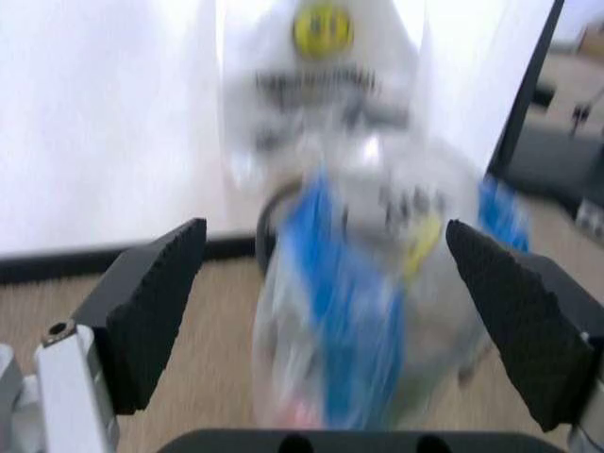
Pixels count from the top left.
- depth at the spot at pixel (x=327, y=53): 48.3 centimetres.
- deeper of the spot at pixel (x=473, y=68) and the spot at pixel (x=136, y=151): The spot at pixel (x=473, y=68).
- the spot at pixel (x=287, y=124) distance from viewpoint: 50.4 centimetres.
